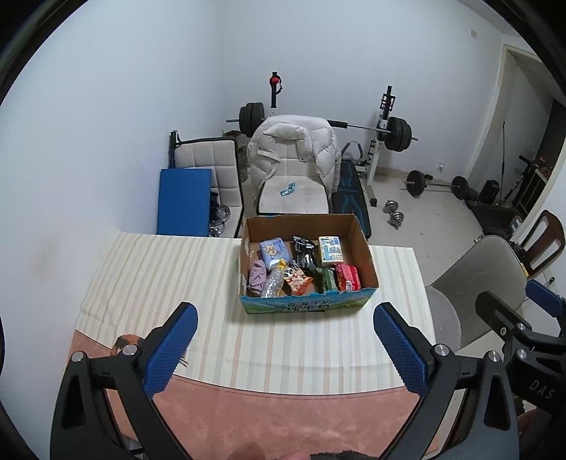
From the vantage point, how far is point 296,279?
540mm

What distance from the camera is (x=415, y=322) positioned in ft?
1.637

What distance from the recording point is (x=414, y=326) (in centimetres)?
49.2

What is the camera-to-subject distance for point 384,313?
0.096 meters

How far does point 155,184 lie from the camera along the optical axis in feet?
2.975

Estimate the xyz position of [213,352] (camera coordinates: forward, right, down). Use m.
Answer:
(0.452, -0.170, 0.272)

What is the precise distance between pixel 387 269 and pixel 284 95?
1.681m

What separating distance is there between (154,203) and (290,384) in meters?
0.963

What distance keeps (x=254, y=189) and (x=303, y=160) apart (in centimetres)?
38.0

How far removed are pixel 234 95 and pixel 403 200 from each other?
1.856 m

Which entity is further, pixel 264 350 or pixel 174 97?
pixel 174 97

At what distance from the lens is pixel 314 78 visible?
1.459 metres

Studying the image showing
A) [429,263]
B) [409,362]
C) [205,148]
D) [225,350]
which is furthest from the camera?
[429,263]

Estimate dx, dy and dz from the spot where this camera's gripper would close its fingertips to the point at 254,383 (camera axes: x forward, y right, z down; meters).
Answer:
(0.277, -0.067, 0.290)

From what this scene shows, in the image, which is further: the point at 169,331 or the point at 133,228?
the point at 133,228

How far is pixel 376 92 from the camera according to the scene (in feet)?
4.828

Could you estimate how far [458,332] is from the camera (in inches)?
27.01

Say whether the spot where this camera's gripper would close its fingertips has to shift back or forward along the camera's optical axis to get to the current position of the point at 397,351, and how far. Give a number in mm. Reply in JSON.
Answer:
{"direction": "back", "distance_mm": 51}

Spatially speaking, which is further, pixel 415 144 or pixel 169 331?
pixel 415 144

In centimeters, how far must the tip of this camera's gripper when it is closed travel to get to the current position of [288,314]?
42.3

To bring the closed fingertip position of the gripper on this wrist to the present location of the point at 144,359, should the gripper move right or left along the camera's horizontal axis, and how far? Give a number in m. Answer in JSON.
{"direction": "left", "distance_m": 0.053}

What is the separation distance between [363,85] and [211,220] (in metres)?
1.664

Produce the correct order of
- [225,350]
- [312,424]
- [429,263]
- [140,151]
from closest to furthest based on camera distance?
[312,424], [225,350], [140,151], [429,263]

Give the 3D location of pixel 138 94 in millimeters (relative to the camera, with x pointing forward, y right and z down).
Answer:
(599, -607, -599)

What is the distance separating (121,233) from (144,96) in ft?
1.947

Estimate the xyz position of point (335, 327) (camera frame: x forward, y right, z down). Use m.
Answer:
(0.501, 0.126, 0.221)

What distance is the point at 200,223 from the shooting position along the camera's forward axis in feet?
3.282
